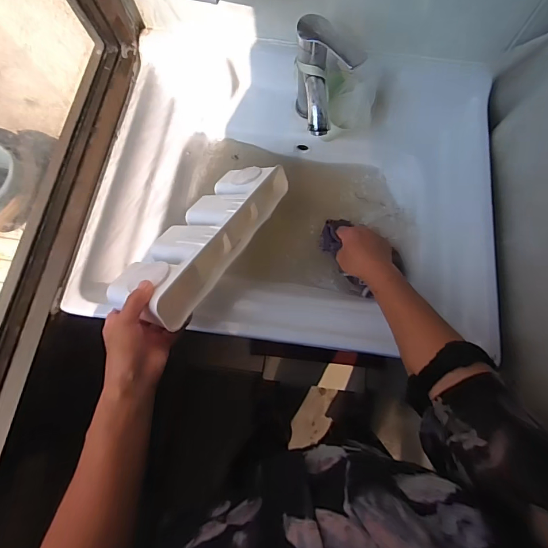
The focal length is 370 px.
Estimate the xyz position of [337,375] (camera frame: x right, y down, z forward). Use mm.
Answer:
(223, 324, 1348)

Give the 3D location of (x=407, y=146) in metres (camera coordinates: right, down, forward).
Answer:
(0.237, -0.228, 0.618)

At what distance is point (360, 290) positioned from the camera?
59.1 centimetres

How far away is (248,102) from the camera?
637 mm

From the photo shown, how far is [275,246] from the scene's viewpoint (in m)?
0.636

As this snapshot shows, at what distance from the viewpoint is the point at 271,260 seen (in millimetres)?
632

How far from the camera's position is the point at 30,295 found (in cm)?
53.8

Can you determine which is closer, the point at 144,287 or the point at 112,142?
the point at 144,287

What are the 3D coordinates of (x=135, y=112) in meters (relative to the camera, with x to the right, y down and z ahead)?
(-0.234, -0.279, 0.611)

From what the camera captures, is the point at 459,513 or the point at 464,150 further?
the point at 464,150

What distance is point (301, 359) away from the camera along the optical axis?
47.58 inches

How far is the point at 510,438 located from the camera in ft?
0.956

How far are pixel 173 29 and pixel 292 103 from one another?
0.239m

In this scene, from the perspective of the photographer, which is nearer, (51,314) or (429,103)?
(51,314)

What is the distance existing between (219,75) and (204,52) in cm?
4.4

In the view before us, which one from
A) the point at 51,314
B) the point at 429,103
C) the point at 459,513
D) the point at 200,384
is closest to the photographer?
the point at 459,513

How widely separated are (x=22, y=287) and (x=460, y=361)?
54.4 cm

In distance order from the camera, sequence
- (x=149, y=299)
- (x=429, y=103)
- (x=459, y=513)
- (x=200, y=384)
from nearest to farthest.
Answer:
(x=459, y=513), (x=149, y=299), (x=429, y=103), (x=200, y=384)

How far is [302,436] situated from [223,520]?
3.412 ft

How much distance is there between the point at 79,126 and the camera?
22.38 inches

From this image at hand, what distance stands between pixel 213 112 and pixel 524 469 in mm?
634

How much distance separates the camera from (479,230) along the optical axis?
1.802 feet

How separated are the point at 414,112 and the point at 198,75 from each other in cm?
39.6
